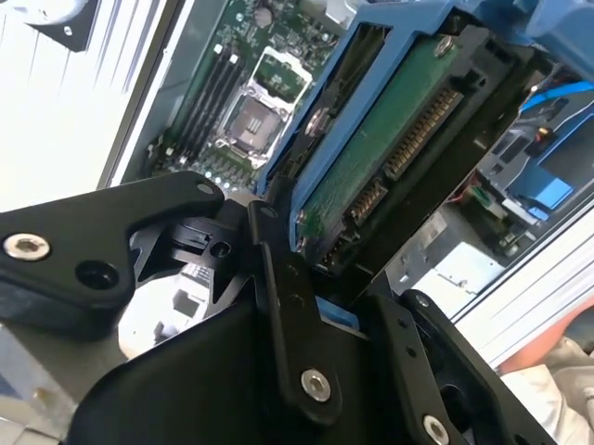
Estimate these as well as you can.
camera to point 526,48 distance pls
Answer in centimetres. Round it.
Answer:
Depth: 8 centimetres.
how far point 175,25 from point 65,71
Answer in centimetres. Round it.
Answer:
The distance is about 29 centimetres.
How far off is point 110,364 from whoever took this picture? Answer in centimetres. Round it.
Answer:
6 centimetres or so.
What distance is there between point 110,364 and point 173,151? Answer in centimetres. Round it.
Answer:
roughly 47 centimetres
Tell me if point 175,25 is farther away than point 498,17. Yes or no?
Answer:
Yes
What's the camera depth reading for point 173,151? Answer in centimetres. Round it.
Answer:
Approximately 50 centimetres.
How far is point 498,17 to point 265,432? Answer in centimetres. Round it.
Answer:
10 centimetres
